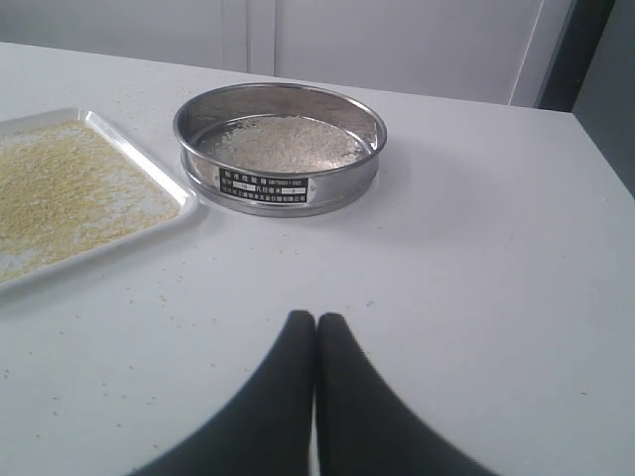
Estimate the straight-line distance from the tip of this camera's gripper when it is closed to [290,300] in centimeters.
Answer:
24.1

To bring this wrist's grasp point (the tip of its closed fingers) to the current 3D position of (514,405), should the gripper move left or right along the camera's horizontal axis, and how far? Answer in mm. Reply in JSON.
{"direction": "right", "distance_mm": 121}

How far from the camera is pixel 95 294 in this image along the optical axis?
0.354m

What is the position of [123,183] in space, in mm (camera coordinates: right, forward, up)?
(-181, 463, 30)

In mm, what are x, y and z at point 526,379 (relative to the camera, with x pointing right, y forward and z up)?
(134, 315, -105)

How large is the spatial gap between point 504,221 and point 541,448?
221mm

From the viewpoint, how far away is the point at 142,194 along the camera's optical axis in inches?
17.76

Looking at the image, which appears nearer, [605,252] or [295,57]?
[605,252]

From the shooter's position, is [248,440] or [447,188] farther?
[447,188]

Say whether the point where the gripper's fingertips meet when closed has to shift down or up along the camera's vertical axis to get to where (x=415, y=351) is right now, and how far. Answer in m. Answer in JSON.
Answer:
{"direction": "down", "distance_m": 0.059}

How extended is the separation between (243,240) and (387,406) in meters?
0.343

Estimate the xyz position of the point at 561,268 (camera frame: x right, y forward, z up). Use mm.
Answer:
(201, 404, -43)

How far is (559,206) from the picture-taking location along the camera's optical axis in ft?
1.567

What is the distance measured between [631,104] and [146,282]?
566 millimetres

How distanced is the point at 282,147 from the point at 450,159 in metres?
0.187

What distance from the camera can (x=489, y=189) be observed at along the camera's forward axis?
49.6 centimetres

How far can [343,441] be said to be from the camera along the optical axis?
0.217 feet

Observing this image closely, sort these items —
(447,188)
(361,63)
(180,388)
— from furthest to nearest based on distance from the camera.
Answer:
(361,63), (447,188), (180,388)

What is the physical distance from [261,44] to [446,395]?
33.63 inches

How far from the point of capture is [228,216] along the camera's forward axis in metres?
0.437

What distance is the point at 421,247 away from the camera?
0.416 m

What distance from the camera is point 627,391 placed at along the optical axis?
311 mm

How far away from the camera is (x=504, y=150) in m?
0.567

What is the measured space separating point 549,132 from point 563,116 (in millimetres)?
63

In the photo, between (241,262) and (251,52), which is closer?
(241,262)

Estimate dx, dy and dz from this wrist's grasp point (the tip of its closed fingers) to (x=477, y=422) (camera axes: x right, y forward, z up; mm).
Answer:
(95, 169, -90)

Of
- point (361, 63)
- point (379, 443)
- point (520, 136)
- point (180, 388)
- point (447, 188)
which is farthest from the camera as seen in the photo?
point (361, 63)
